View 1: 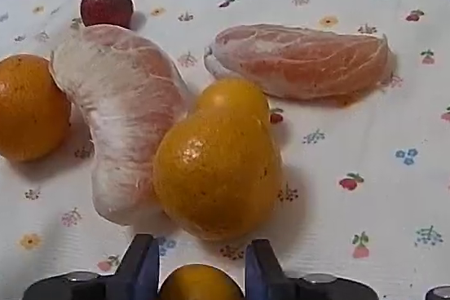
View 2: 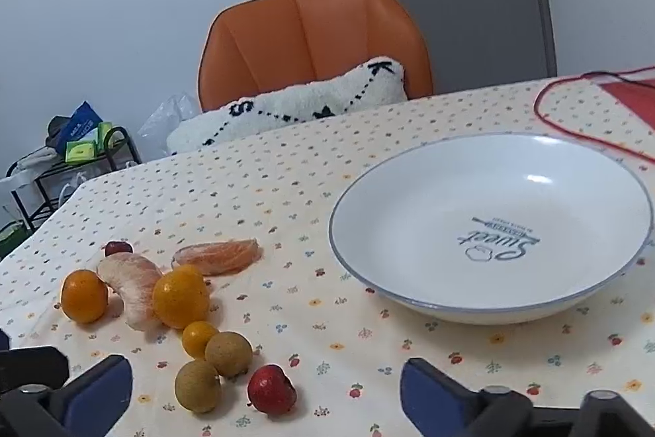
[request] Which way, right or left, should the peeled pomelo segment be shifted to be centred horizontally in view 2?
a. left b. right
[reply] b. right
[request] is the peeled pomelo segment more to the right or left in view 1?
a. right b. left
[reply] b. left
